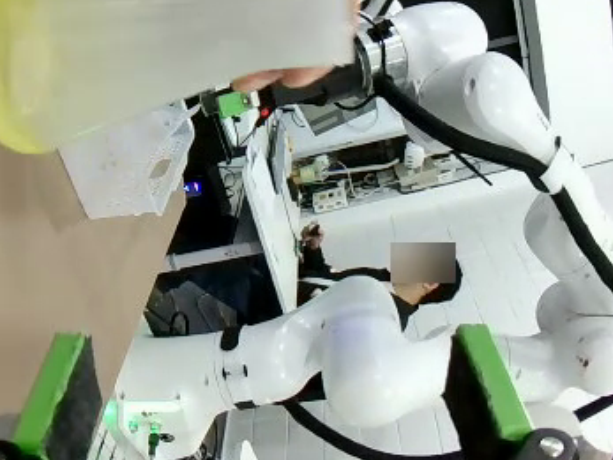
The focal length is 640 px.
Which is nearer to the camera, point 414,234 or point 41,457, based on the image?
point 41,457

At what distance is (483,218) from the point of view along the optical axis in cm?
455.8

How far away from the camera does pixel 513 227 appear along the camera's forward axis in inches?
172.14

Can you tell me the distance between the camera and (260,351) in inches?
32.47

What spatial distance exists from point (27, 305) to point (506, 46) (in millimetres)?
4596

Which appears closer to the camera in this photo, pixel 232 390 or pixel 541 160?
pixel 541 160

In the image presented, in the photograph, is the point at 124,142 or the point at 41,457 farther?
the point at 124,142

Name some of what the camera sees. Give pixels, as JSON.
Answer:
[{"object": "flask", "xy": [152, 39]}]

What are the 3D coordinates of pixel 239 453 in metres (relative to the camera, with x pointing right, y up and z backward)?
(-0.125, -0.433, -1.183)

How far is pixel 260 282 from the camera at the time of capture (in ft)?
8.013

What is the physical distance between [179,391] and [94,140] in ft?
1.334

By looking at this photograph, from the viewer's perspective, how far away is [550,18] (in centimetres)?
411.0

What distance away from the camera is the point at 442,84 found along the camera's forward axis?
0.663m

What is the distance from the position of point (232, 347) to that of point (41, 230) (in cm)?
38.5

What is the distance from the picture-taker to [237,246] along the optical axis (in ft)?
6.851

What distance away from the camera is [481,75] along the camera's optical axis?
2.069ft

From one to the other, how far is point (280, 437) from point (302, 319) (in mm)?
2670

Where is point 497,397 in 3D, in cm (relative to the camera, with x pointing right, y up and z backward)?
(3.7, -3.2, -11.7)
